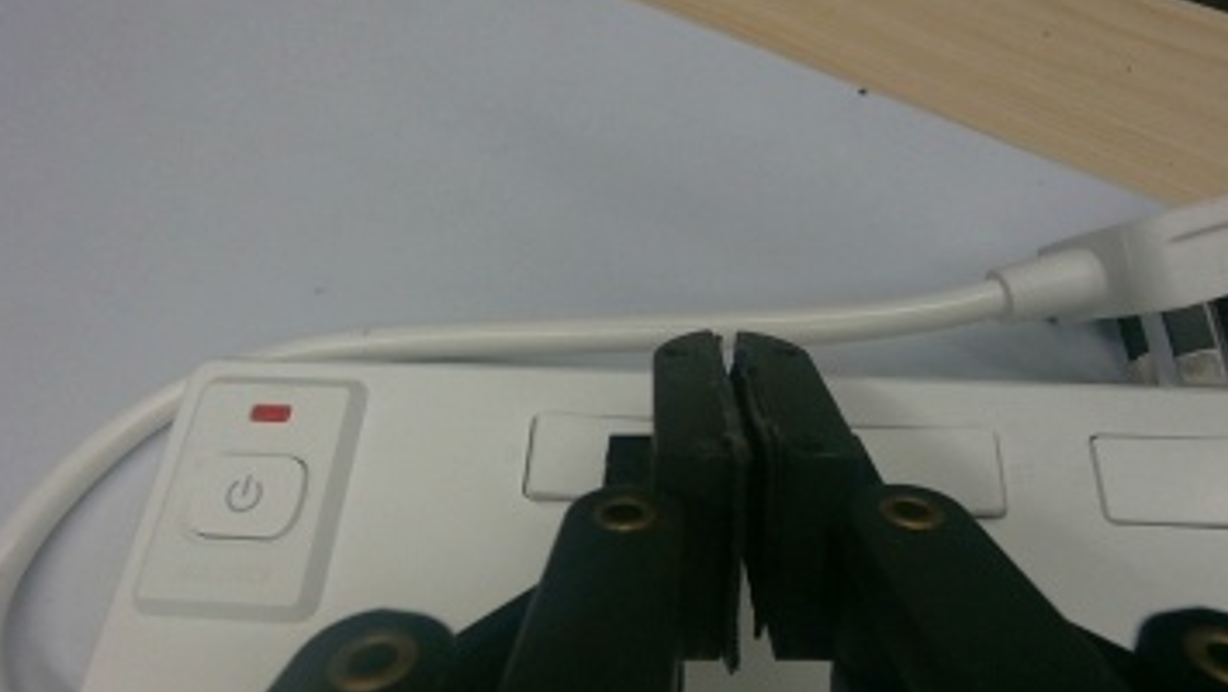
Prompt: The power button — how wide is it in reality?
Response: 1.8cm

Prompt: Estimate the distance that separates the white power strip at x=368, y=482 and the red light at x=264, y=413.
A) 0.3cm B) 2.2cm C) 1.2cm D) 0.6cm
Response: B

